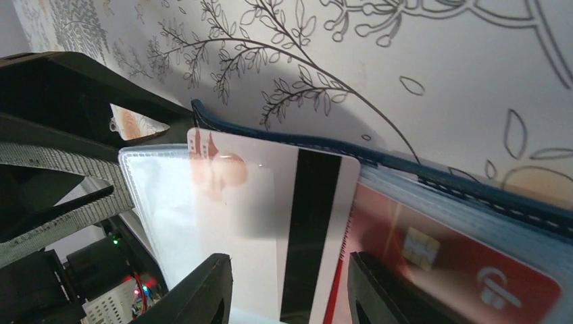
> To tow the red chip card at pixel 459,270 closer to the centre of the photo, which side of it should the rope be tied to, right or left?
Left.
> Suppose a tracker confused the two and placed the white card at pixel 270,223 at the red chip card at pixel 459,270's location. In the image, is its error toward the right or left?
Right.
